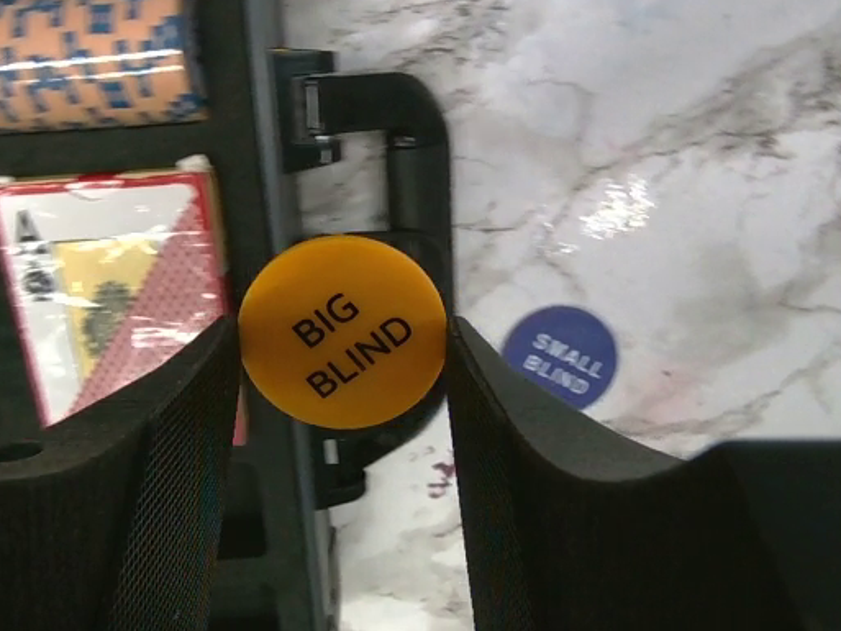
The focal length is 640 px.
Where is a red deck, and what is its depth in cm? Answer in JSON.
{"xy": [113, 274], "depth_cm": 19.3}
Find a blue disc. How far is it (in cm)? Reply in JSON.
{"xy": [559, 356], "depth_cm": 26.2}
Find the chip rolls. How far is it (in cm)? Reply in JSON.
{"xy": [23, 53], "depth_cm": 16.7}
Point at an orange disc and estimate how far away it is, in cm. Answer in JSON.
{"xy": [343, 331], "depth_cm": 14.7}
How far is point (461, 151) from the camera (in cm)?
24.2
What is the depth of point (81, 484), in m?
0.061
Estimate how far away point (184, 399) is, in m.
0.097
